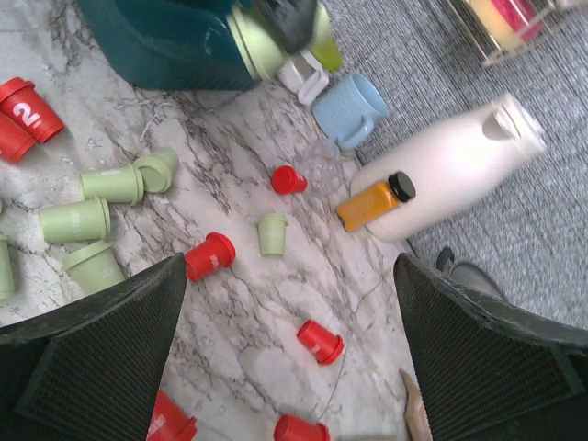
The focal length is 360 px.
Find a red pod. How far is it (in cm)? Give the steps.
Pixel: (215, 253)
Endpoints: (202, 243), (214, 270)
Size in pixels = √((214 − 202)² + (270 − 243)²) = 30 px
Physical size ≈ 2.7 cm
Depth = focal length × physical size / size in pixels = 360 × 2.7 / 30 = 32.4 cm
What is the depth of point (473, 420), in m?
0.09
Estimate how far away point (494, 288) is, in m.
0.60
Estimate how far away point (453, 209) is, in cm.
50.7
